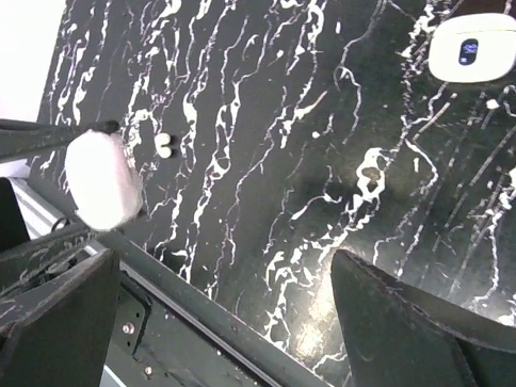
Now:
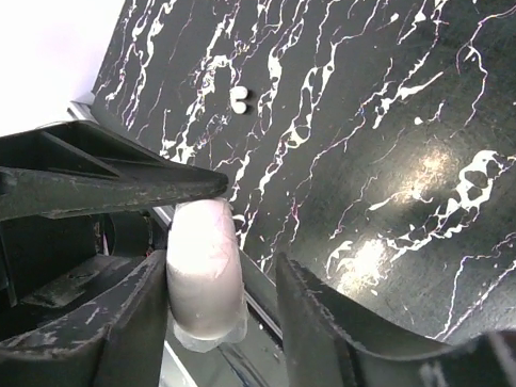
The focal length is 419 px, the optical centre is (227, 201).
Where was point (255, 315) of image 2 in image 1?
[211, 342]
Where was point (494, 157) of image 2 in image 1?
[380, 152]
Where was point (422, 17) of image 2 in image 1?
[302, 50]
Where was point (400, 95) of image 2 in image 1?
[297, 116]
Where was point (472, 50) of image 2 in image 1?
[345, 70]
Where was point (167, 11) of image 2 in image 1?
[88, 79]
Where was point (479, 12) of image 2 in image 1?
[343, 39]
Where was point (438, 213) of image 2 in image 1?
[348, 209]
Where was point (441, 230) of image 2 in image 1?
[354, 224]
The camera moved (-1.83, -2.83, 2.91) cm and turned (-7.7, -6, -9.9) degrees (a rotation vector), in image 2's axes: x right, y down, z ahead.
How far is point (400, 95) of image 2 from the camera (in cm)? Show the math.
Match in image 1: (297, 116)
Lens distortion: small
With the camera's turn undone = (297, 116) rotated by (7.7, 6, 9.9) degrees = (366, 71)
Parallax in x = 366 - 400 = -34 px
Pixels from centre = 366 - 227 = 139 px
Depth = (focal length × move right - pixels from centre × move ahead) / parallax = (419 × (-1.83) - 139 × 2.91) / (-34) = (-766.77 - 404.49) / (-34) = -1171.26 / (-34) = 34.4 cm
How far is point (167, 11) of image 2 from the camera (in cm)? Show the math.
Match in image 1: (88, 79)
Lens distortion: small
With the camera's turn undone = (88, 79) rotated by (7.7, 6, 9.9) degrees = (157, 0)
Parallax in y = 0 - 11 = -11 px
Pixels from centre = 0 - 201 = -201 px
Depth = (focal length × move down - pixels from centre × move ahead) / parallax = (419 × (-2.83) - (-201) × 2.91) / (-11) = (-1185.77 - (-584.91)) / (-11) = -600.86 / (-11) = 54.6 cm
